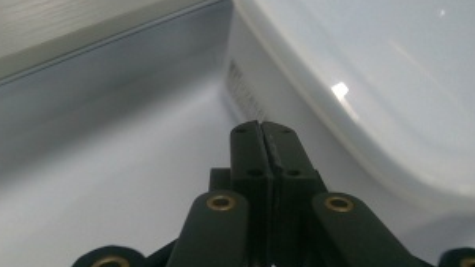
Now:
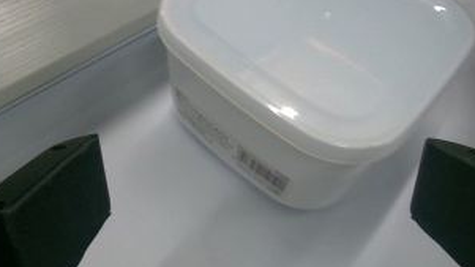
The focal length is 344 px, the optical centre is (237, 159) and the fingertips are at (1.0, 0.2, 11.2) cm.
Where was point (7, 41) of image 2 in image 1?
out of view
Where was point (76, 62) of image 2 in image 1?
[120, 28]
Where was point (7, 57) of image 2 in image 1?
[42, 9]
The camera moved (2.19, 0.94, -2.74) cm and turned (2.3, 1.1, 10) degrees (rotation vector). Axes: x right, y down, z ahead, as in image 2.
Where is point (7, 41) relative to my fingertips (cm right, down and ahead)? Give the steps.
Same point in image 1: out of view, so can't triangulate
Depth by eye: about 18.5 cm
Right of the camera = (x - centre x) * depth / focal length = (7 - 237) * 18.5 / 344 = -12.4 cm
Down from the camera = (y - centre y) * depth / focal length = (41 - 159) * 18.5 / 344 = -6.3 cm
From the fingertips = (right, down, depth) - fingertips = (-12.4, -6.3, 18.5) - (1.0, 0.2, 11.2) = (-13.4, -6.5, 7.3) cm
Would closing now pinch that exact spot? no
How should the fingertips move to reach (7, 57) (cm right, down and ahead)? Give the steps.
Same point in image 1: (42, 9)
Lens distortion: small
Without the rotation = (42, 9) rotated by (-2.3, -1.1, -10) degrees = (14, 60)
Parallax in x = 14 - 7 = 7 px, too small to triangulate
Depth by eye: about 17.8 cm
Right of the camera: about -12.0 cm
Down from the camera: about -5.4 cm
From the fingertips = (right, down, depth) - fingertips = (-12.0, -5.4, 17.8) - (1.0, 0.2, 11.2) = (-13.0, -5.6, 6.6) cm
Would closing now pinch that exact spot? no
